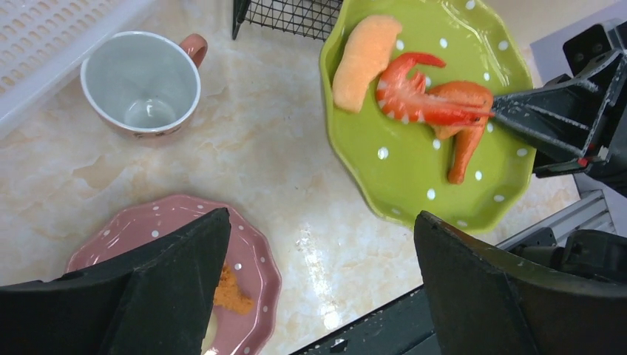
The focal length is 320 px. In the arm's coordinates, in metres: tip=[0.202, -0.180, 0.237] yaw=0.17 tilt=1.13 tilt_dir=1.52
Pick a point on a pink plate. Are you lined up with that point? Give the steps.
Pink plate: at (146, 221)
Where the gripper would land, going straight down: (236, 234)
Error right in the image ~ -0.087 m
Error up in the image ~ 0.011 m
Image right, in the arm's axes = (cos(yaw), sin(yaw)) = (cos(0.17), sin(0.17)) = (0.986, 0.169)
Image up, in the arm's axes = (-sin(yaw), cos(yaw)) = (-0.169, 0.986)
Move = error right * image right + error up * image up = -0.087 * (0.986, 0.169) + 0.011 * (-0.169, 0.986) = (-0.088, -0.004) m
Target = tip + move = (0.202, -0.180) + (-0.088, -0.004) = (0.114, -0.184) m
Distance to move = sqrt((-0.088)**2 + (-0.004)**2) = 0.088 m
Lined up (within 0.02 m)? 0.088 >= 0.02, so no
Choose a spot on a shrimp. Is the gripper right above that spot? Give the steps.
Shrimp: at (408, 105)
Where the gripper would land, going straight down: (236, 234)
Error right in the image ~ 0.071 m
Error up in the image ~ 0.077 m
Image right, in the arm's axes = (cos(yaw), sin(yaw)) = (cos(0.17), sin(0.17)) = (0.986, 0.169)
Image up, in the arm's axes = (-sin(yaw), cos(yaw)) = (-0.169, 0.986)
Move = error right * image right + error up * image up = 0.071 * (0.986, 0.169) + 0.077 * (-0.169, 0.986) = (0.057, 0.088) m
Target = tip + move = (0.202, -0.180) + (0.057, 0.088) = (0.259, -0.092) m
Distance to move = sqrt(0.057**2 + 0.088**2) = 0.105 m
Lined up (within 0.02 m)? 0.105 >= 0.02, so no
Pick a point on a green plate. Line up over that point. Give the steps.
Green plate: at (453, 29)
Where the gripper would land, going straight down: (236, 234)
Error right in the image ~ 0.126 m
Error up in the image ~ 0.155 m
Image right, in the arm's axes = (cos(yaw), sin(yaw)) = (cos(0.17), sin(0.17)) = (0.986, 0.169)
Image up, in the arm's axes = (-sin(yaw), cos(yaw)) = (-0.169, 0.986)
Move = error right * image right + error up * image up = 0.126 * (0.986, 0.169) + 0.155 * (-0.169, 0.986) = (0.098, 0.174) m
Target = tip + move = (0.202, -0.180) + (0.098, 0.174) = (0.300, -0.006) m
Distance to move = sqrt(0.098**2 + 0.174**2) = 0.200 m
Lined up to begin with (within 0.02 m)? 0.200 >= 0.02, so no
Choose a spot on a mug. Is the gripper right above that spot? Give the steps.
Mug: at (140, 78)
Where the gripper would land, going straight down: (236, 234)
Error right in the image ~ -0.104 m
Error up in the image ~ 0.140 m
Image right, in the arm's axes = (cos(yaw), sin(yaw)) = (cos(0.17), sin(0.17)) = (0.986, 0.169)
Image up, in the arm's axes = (-sin(yaw), cos(yaw)) = (-0.169, 0.986)
Move = error right * image right + error up * image up = -0.104 * (0.986, 0.169) + 0.140 * (-0.169, 0.986) = (-0.126, 0.120) m
Target = tip + move = (0.202, -0.180) + (-0.126, 0.120) = (0.076, -0.060) m
Distance to move = sqrt((-0.126)**2 + 0.120**2) = 0.174 m
Lined up (within 0.02 m)? 0.174 >= 0.02, so no
